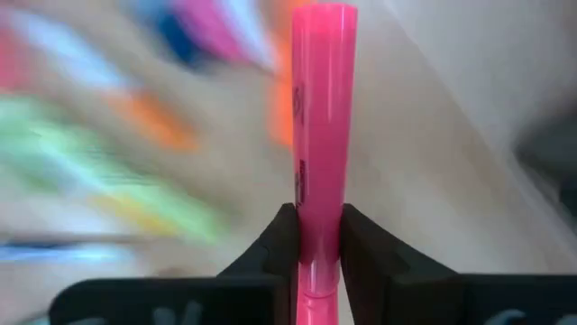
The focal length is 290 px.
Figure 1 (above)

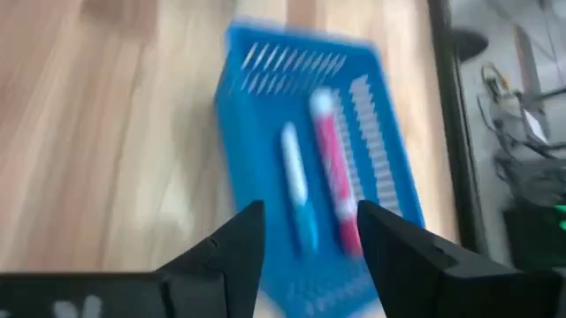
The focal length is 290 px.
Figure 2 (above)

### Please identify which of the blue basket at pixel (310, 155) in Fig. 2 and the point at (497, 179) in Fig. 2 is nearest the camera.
The blue basket at pixel (310, 155) in Fig. 2 is in front.

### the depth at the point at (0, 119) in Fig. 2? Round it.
Somewhere near 0.13 m.

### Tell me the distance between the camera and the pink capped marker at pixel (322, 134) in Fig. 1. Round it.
That's 0.08 m.

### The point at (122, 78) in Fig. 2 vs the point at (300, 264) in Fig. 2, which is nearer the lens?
Pretty sure it's the point at (122, 78) in Fig. 2.

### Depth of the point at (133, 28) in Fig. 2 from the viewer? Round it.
Its depth is about 0.17 m.

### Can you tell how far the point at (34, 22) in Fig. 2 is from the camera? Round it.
Its depth is about 0.14 m.

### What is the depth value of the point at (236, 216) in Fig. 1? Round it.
Its depth is about 0.15 m.

